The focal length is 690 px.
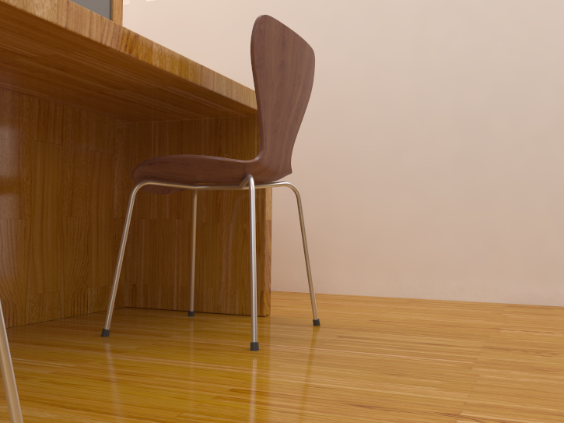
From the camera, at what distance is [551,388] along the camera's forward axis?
1.10 meters

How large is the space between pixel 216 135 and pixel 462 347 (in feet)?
2.95

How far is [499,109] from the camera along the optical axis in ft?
7.98

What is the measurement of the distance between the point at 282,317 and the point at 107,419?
107cm

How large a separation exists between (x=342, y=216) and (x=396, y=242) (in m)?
0.22

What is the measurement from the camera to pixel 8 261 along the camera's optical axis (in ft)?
5.20

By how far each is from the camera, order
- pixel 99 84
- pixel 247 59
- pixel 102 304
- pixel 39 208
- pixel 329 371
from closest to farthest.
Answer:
pixel 329 371 < pixel 99 84 < pixel 39 208 < pixel 102 304 < pixel 247 59

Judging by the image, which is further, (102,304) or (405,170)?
(405,170)

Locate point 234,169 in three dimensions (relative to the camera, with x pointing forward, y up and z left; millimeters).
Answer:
(1472, 90, 102)

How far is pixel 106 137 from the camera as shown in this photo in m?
1.96

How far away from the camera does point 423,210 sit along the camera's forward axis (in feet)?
8.24

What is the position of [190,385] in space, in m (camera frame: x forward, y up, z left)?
(1.05, -0.27, 0.14)

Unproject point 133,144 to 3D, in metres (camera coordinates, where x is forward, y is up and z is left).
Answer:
(2.06, 0.20, 0.45)

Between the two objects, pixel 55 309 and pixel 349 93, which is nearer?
pixel 55 309

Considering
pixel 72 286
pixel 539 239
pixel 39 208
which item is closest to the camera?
pixel 39 208

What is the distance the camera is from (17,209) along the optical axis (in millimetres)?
1613

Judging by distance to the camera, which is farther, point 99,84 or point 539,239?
point 539,239

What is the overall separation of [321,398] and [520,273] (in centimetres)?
159

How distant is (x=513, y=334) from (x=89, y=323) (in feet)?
3.38

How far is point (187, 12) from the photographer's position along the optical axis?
287 cm

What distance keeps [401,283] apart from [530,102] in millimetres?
761

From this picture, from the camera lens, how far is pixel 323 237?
2640mm

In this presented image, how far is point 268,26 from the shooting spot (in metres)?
1.44
